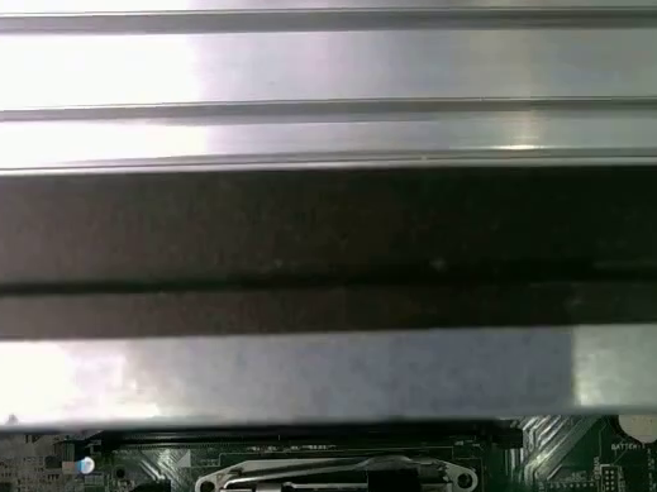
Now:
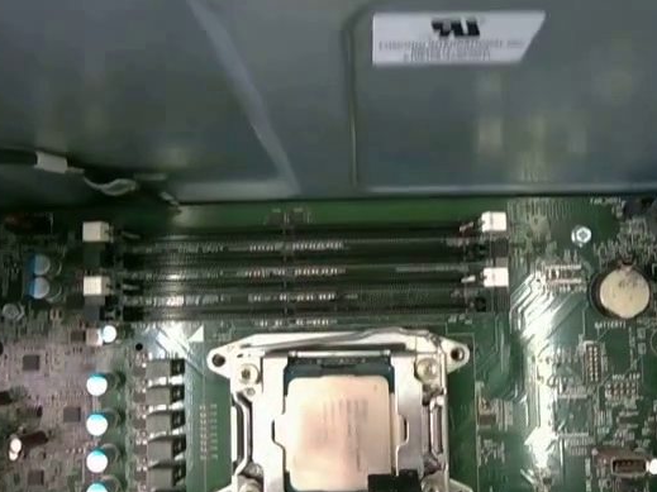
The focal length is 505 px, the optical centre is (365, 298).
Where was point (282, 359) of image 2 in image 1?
[276, 491]
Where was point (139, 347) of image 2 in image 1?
[121, 473]
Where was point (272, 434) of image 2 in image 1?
out of view
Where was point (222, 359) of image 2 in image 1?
[211, 487]
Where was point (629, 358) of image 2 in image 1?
[648, 482]
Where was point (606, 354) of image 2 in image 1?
[624, 478]
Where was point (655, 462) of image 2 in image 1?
out of view
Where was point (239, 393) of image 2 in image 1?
out of view
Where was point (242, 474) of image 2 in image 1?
out of view
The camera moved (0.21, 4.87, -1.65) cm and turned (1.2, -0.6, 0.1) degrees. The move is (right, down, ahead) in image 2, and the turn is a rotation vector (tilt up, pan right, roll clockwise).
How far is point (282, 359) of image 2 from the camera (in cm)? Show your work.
Same point in image 1: (276, 491)
Lens distortion: small
Without the rotation = (276, 491) rotated by (-1.2, 0.6, -0.1) degrees = (281, 503)
Parallax in y = 503 − 359 = 144 px
Pixels from centre = 503 − 298 = 205 px
Depth = (focal length × move down − pixels from centre × move ahead) / parallax = (505 × 4.87 − 205 × (-1.65)) / 144 = (2459.35 − (-338.25)) / 144 = 2797.6 / 144 = 19.4 cm
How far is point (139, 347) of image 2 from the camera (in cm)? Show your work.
Same point in image 1: (121, 473)
Lens distortion: small
Without the rotation = (121, 473) rotated by (-1.2, 0.6, -0.1) degrees = (126, 484)
Parallax in y = 484 − 347 = 137 px
Pixels from centre = 484 − 298 = 186 px
Depth = (focal length × move down − pixels from centre × move ahead) / parallax = (505 × 4.87 − 186 × (-1.65)) / 137 = (2459.35 − (-306.9)) / 137 = 2766.25 / 137 = 20.2 cm
